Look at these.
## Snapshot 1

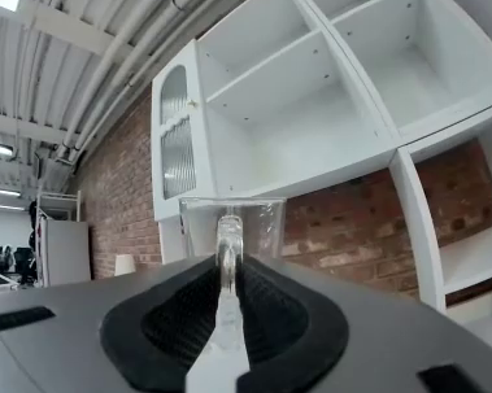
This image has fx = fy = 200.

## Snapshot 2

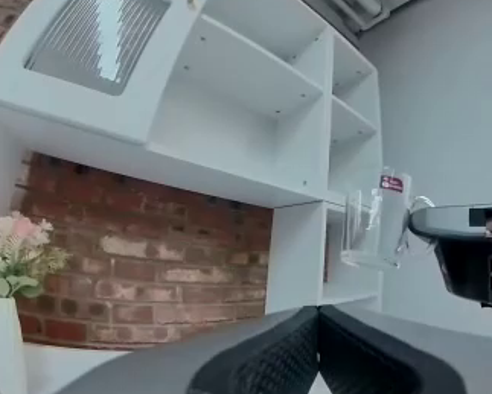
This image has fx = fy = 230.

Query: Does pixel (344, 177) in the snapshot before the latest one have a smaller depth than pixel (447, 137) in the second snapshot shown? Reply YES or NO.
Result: YES
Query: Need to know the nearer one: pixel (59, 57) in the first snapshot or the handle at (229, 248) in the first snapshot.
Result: handle at (229, 248) in the first snapshot
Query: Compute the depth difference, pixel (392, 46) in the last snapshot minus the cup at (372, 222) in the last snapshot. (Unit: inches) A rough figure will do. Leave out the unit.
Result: 36
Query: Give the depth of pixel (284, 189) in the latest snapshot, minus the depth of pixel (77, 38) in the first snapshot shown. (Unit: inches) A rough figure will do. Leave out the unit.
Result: -16
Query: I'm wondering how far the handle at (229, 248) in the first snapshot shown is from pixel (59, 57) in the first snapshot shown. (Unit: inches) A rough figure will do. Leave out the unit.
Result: 99
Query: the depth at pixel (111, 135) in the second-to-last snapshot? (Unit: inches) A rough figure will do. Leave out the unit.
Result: 77
